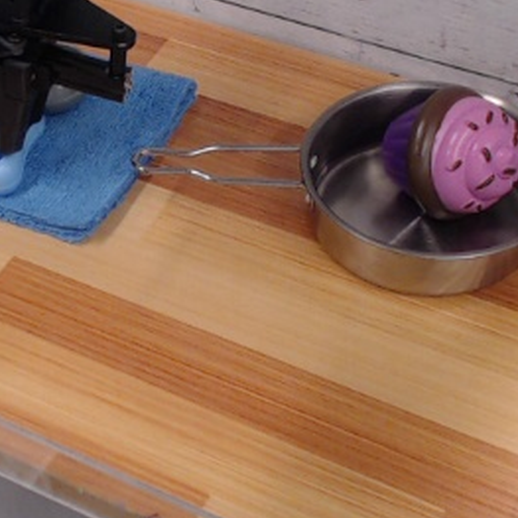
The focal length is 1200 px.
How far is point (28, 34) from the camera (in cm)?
45.1
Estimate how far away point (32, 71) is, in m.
0.45
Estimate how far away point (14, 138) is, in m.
0.48
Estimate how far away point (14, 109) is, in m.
0.46
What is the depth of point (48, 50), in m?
0.45
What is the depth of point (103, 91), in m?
0.46
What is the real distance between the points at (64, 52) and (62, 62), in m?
0.006
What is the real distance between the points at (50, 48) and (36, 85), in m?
0.01
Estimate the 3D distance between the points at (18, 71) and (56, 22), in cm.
2.4
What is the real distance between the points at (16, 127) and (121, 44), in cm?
6.2
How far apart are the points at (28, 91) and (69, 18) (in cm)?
3.3
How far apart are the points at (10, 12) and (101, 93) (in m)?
0.05
